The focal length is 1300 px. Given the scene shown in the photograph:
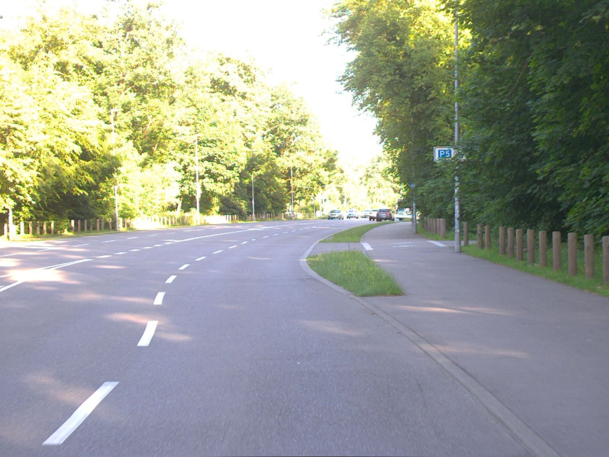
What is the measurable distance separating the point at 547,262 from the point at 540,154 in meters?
5.76

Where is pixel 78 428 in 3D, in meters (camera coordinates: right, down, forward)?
(-1.56, 1.37, 9.01)

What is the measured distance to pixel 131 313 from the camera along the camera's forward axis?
18.3 m

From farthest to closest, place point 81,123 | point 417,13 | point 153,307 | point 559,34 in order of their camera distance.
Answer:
point 81,123 > point 417,13 > point 559,34 > point 153,307

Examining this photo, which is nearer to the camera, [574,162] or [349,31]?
[574,162]

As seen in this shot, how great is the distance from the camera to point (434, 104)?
2388 inches

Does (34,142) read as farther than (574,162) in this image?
Yes

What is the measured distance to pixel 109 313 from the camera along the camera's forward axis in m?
18.2

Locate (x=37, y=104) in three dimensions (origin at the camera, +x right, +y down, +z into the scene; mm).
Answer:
(-13429, -6177, 65525)

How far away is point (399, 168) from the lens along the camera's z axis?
74.4 metres

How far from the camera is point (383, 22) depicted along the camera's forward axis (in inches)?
2377

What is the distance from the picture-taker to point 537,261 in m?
29.9

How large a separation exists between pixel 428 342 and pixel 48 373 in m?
4.46

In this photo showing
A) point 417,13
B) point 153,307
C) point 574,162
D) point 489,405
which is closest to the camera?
point 489,405

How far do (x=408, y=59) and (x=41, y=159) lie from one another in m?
20.8

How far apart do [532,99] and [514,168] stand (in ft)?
6.26

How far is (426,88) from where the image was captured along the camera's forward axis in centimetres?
6120

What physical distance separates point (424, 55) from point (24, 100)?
19.9 meters

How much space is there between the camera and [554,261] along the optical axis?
28.2 m

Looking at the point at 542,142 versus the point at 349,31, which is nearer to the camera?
the point at 542,142

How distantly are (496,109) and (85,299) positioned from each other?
19170mm

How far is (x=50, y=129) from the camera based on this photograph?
65188mm

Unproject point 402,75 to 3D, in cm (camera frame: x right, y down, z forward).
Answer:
(449, -698, 5994)
